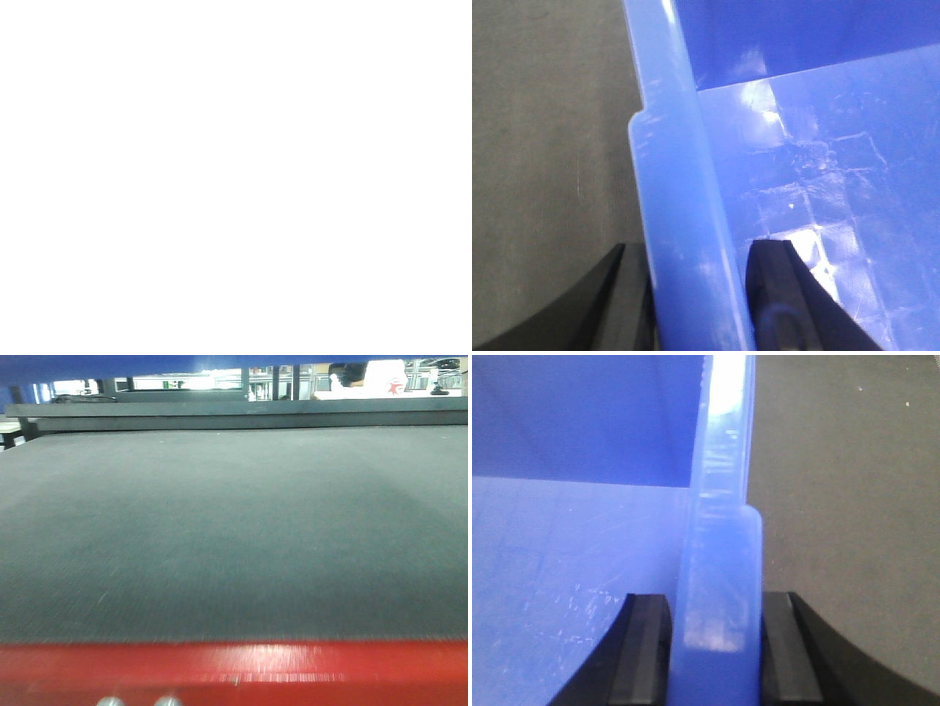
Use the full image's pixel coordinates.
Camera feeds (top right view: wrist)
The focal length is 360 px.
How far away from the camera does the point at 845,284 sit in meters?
0.254

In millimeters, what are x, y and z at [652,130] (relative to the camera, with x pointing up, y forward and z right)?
(9, 102, -13)

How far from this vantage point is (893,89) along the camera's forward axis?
0.296 meters

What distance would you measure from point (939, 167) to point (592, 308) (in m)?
0.241

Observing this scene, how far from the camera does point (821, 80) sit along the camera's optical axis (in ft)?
0.990

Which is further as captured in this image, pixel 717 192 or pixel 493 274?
pixel 493 274

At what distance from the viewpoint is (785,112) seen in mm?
292

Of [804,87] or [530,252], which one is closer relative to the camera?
[804,87]

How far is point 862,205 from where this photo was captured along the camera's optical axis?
9.73 inches

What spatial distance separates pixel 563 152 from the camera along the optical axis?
0.483 m

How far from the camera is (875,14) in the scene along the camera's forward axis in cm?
26.0

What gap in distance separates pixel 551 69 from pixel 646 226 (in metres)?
0.536

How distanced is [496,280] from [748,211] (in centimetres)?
30.9

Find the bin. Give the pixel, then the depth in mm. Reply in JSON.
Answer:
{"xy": [680, 183], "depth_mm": 94}

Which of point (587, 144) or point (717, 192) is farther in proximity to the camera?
point (587, 144)

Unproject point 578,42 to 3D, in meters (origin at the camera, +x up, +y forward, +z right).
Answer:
(0.186, 0.572, -0.188)

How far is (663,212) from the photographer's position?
90 millimetres
